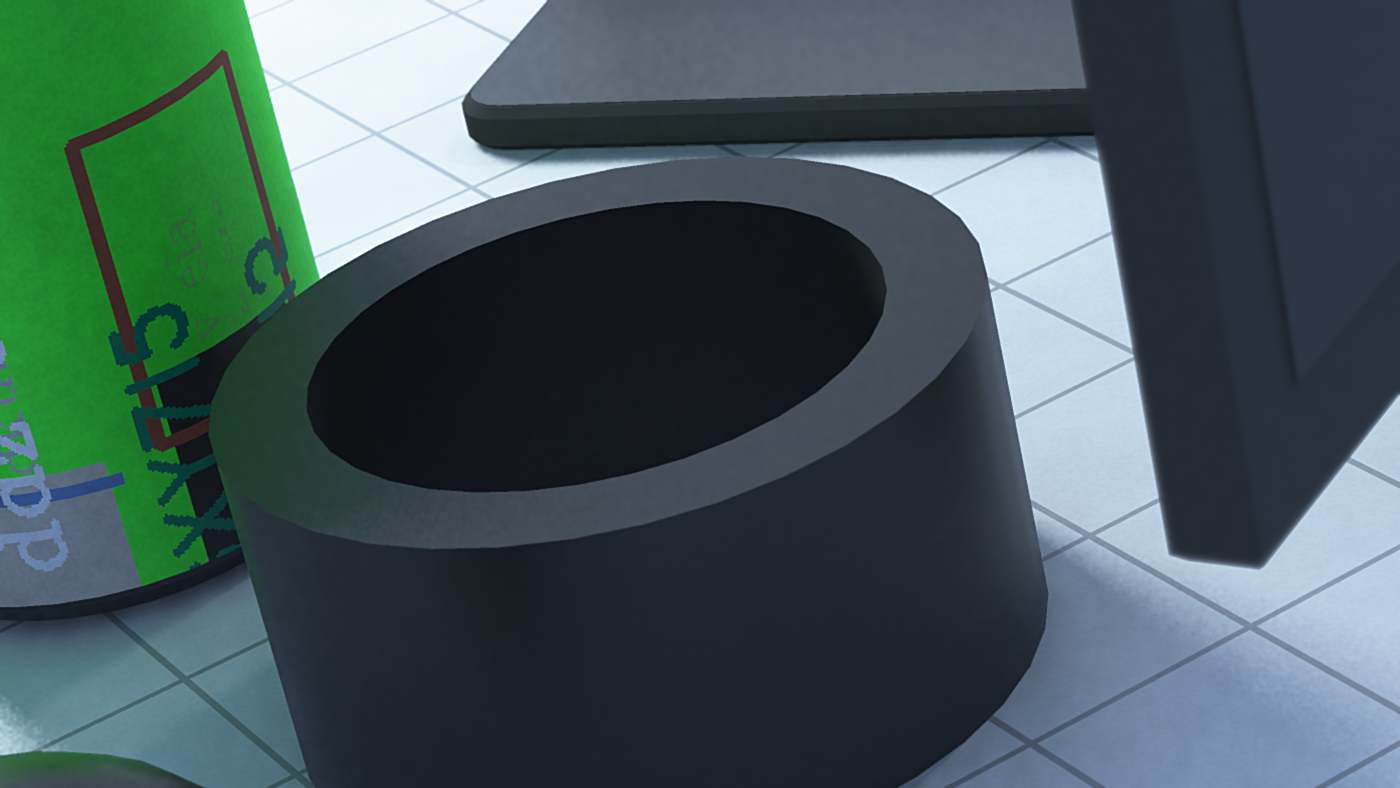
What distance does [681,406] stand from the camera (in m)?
0.600

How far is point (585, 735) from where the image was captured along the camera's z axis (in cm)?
52.1

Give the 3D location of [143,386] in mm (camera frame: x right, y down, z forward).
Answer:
(-77, -1, 598)

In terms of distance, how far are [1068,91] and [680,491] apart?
193mm

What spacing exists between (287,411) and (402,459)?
35 mm

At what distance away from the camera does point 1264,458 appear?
325mm

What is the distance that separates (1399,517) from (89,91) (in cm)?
18.4

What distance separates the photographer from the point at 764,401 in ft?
1.953

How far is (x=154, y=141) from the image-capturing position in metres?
0.588

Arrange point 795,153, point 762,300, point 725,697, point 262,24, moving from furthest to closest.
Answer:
point 262,24
point 795,153
point 762,300
point 725,697

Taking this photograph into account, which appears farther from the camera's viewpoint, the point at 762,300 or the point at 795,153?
the point at 795,153

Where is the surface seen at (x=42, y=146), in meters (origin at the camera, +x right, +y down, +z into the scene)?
(-0.088, -0.033, 0.579)

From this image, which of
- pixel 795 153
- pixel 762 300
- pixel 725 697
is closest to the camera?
pixel 725 697

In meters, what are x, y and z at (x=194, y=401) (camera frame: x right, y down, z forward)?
(-0.071, 0.001, 0.603)

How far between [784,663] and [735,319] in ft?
0.269

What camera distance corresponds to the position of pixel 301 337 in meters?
0.570

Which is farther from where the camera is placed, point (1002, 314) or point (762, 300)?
point (1002, 314)

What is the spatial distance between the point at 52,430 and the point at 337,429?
5.1cm

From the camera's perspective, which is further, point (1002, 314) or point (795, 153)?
point (795, 153)

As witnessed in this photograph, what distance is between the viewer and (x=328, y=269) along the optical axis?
27.63 inches

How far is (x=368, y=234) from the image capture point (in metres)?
0.711

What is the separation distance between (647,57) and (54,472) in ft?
0.551

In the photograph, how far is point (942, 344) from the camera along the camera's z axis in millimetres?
532
